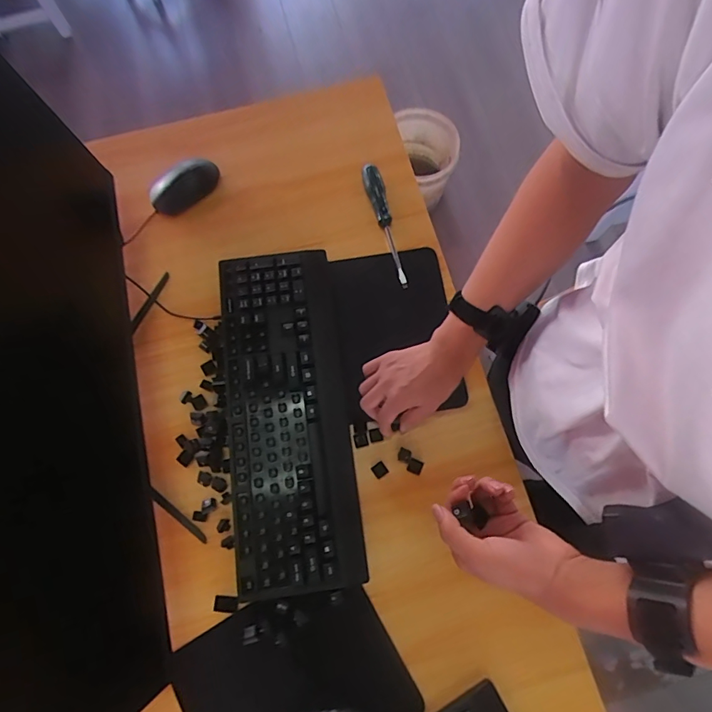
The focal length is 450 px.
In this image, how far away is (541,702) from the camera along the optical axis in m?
0.502

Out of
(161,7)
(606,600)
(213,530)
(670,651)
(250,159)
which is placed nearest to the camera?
(670,651)

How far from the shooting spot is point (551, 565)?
13.92 inches

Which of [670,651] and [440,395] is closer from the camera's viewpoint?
[670,651]

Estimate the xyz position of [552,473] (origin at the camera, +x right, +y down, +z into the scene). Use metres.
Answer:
(0.207, 0.124, 0.476)

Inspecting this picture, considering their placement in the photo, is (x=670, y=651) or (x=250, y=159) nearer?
(x=670, y=651)

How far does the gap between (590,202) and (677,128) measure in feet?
0.575

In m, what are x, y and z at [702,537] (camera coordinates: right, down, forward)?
(0.230, 0.120, 0.300)

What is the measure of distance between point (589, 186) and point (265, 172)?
1.581 feet

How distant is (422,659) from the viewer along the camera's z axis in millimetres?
515

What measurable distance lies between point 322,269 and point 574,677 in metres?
0.580

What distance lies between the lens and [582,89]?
0.317 m

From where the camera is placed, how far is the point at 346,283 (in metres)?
0.639

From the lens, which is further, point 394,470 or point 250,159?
point 250,159

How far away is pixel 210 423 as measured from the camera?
1.925ft

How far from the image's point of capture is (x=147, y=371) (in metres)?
0.616

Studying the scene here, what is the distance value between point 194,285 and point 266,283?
0.112 m

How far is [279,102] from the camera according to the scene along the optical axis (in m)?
0.694

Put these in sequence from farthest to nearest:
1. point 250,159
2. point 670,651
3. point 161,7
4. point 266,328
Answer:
point 161,7
point 250,159
point 266,328
point 670,651

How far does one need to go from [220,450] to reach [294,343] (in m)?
0.168

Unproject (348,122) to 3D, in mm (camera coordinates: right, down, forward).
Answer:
(-12, -356, 688)

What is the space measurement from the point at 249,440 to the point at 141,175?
457 millimetres

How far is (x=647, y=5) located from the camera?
250mm
